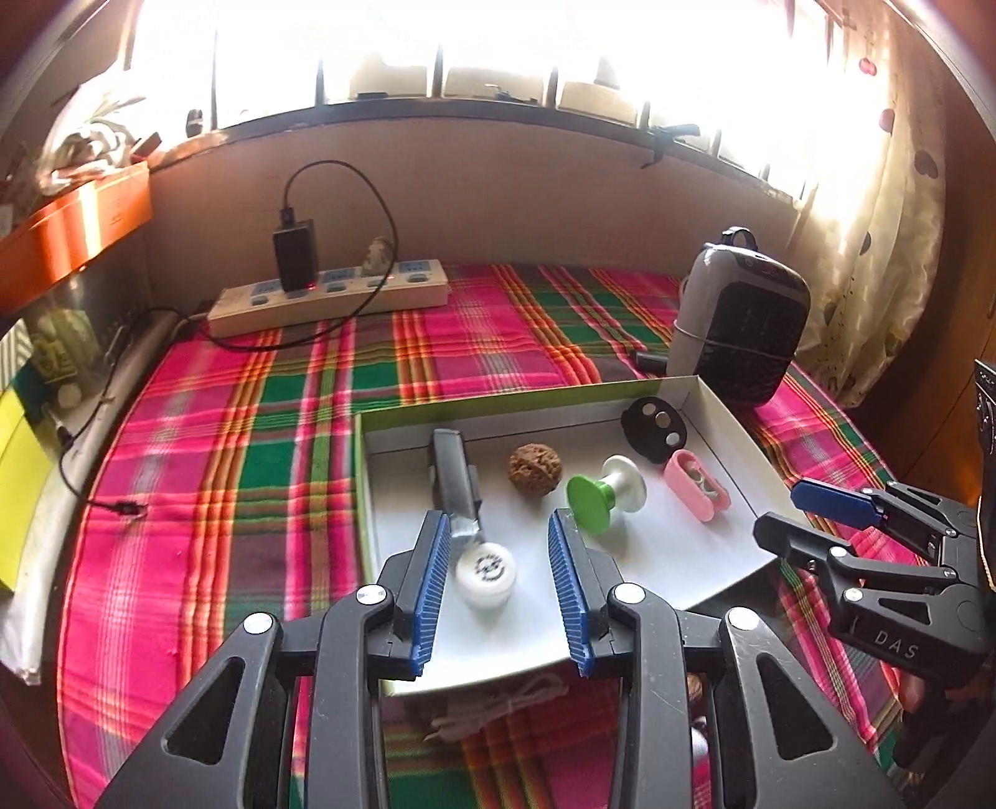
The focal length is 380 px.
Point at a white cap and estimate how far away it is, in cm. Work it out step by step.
Pixel: (485, 569)
Edge pixels: (455, 575), (515, 575)
Span in the image = 515 − 455 = 60 px
Physical span ≈ 2.6 cm
Depth = focal length × physical span / span in the image = 380 × 2.6 / 60 = 16.5 cm
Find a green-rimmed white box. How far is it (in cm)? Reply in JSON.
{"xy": [686, 560], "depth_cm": 18.9}
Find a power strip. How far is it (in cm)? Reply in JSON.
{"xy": [416, 285], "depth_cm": 35.0}
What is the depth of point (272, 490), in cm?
19.7
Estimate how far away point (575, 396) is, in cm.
23.7
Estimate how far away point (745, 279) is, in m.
0.217
